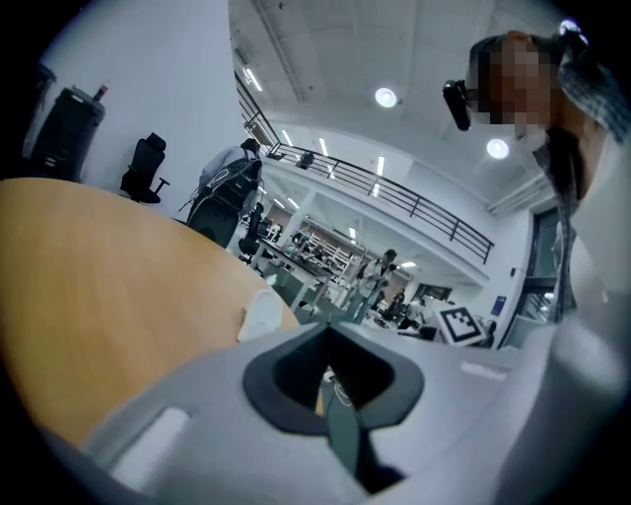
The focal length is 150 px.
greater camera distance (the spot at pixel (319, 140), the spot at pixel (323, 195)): spot at pixel (319, 140)
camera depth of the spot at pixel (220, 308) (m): 0.29
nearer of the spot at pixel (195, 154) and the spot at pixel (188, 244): spot at pixel (188, 244)
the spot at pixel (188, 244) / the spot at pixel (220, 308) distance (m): 0.33
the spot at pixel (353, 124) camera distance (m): 3.47
